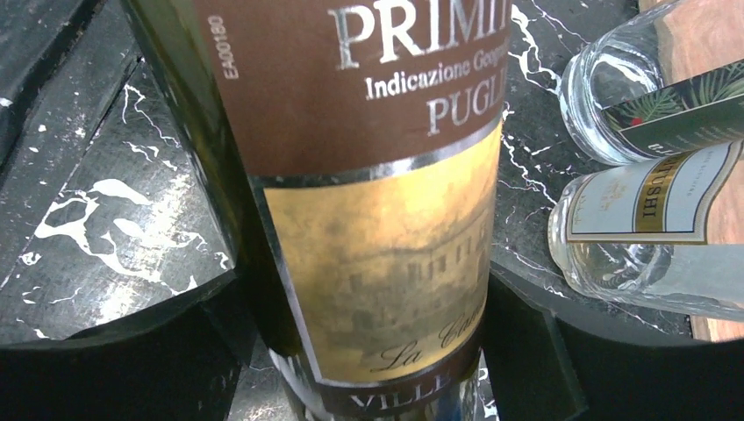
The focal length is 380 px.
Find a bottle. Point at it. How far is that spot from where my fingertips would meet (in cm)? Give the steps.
Where the fingertips would meet: at (367, 263), depth ≈ 14.9 cm
Bottle: at (647, 219), depth ≈ 18.8 cm
Forward = object depth - fingertip depth = 18.8 - 14.9 = 3.9 cm
Right of the fingertips ≈ 13.9 cm
Down from the fingertips ≈ -1.6 cm
Straight-line distance = sqrt(forward^2 + right^2 + down^2) = sqrt(3.9^2 + 13.9^2 + (-1.6)^2) = 14.5 cm
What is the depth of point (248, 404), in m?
0.20
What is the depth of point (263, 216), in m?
0.07
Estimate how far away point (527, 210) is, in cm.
25.6
